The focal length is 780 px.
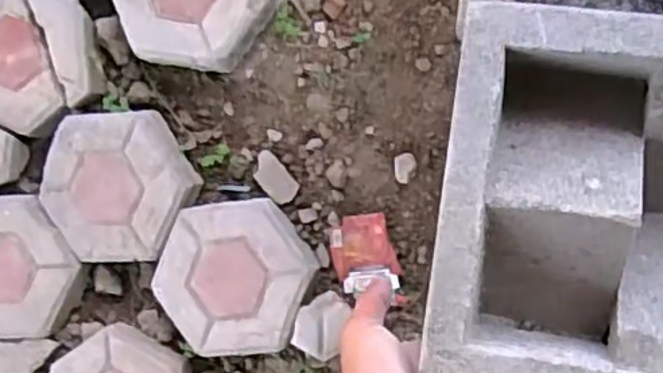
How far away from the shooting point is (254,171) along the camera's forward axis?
3.497ft

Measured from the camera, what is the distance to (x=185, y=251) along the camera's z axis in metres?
1.036

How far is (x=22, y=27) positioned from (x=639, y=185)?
3.003 feet

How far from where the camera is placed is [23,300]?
3.544 feet

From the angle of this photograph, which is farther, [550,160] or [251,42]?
[251,42]

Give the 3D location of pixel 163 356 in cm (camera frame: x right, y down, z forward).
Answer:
(-22.7, 23.0, 104.8)

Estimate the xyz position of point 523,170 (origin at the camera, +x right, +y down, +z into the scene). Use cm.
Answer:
(10.3, -0.8, 41.9)

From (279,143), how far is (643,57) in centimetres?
69.9

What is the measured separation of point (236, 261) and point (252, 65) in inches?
10.38

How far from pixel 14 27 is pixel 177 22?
0.784ft

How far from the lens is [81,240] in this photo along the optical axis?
106.7 cm

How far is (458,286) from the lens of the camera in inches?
16.16

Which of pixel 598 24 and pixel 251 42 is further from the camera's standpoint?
pixel 251 42

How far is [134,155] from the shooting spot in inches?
41.13

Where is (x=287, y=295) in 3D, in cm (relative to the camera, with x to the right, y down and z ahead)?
(-5.7, 14.2, 100.8)

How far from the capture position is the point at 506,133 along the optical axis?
0.436 metres

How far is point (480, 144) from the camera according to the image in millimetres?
408

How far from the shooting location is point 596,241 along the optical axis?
1.341ft

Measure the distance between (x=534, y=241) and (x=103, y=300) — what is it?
852 millimetres

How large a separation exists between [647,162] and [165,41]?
73.9 centimetres
